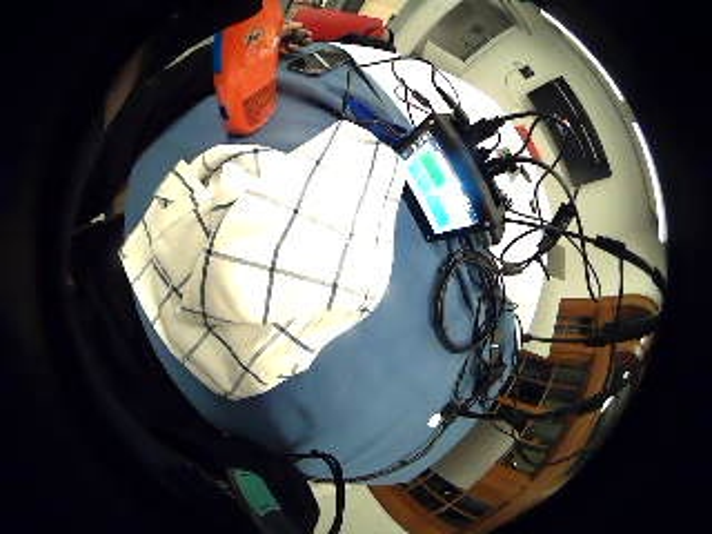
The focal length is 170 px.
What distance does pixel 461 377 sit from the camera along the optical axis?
0.213 meters

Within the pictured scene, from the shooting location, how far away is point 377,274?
15.8 cm

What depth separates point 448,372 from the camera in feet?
0.690

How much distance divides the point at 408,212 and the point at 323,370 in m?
0.205

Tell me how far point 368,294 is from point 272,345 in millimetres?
95

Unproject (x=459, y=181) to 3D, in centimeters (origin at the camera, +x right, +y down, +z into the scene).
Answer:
(9.5, -7.4, 14.0)

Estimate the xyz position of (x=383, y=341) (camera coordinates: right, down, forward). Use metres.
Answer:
(0.025, 0.094, 0.174)

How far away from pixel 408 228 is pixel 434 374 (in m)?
0.212

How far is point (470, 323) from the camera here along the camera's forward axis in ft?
0.784

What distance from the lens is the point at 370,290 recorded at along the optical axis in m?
0.153

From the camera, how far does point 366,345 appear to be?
0.165 meters

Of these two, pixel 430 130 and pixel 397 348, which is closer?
pixel 430 130

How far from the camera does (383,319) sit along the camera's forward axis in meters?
0.177

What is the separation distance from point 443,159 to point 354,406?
281 mm

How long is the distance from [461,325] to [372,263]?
0.631ft

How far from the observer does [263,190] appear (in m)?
0.120

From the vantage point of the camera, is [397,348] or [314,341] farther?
[397,348]

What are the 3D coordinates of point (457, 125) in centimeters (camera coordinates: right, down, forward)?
(9.8, -13.4, 12.7)

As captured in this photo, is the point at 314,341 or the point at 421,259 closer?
the point at 314,341

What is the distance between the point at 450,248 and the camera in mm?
235

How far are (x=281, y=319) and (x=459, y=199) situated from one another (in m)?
0.200
